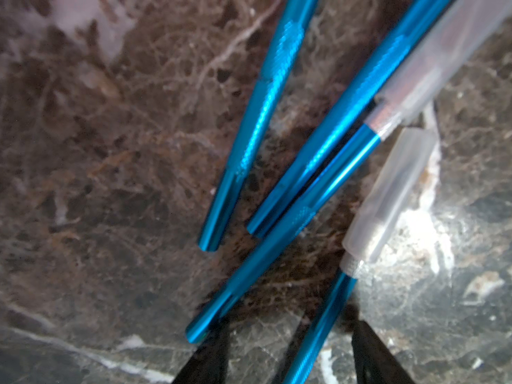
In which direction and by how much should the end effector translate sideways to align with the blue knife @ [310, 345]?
Right by 0.8 cm

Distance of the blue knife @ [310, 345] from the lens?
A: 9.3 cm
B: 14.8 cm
A

